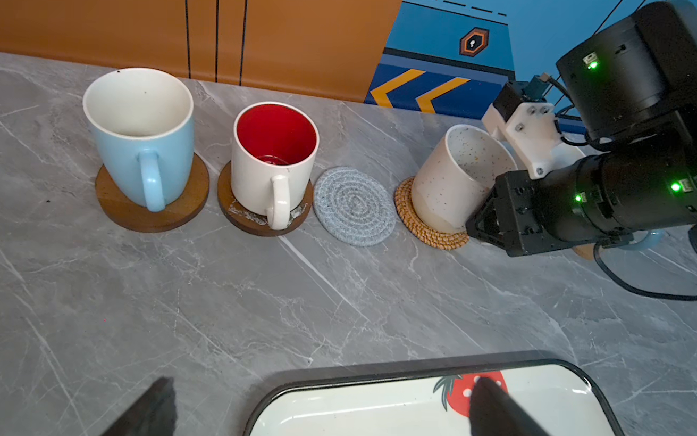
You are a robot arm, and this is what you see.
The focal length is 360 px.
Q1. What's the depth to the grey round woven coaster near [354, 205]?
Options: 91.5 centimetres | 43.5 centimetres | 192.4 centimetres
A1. 43.5 centimetres

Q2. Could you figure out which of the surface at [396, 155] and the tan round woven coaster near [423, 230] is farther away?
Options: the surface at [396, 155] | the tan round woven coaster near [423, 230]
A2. the surface at [396, 155]

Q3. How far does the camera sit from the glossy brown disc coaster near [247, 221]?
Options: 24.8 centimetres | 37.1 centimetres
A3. 37.1 centimetres

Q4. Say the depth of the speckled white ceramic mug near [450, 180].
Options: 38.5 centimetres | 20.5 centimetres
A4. 38.5 centimetres

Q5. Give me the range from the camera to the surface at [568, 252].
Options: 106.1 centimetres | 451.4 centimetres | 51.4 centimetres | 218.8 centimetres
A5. 51.4 centimetres

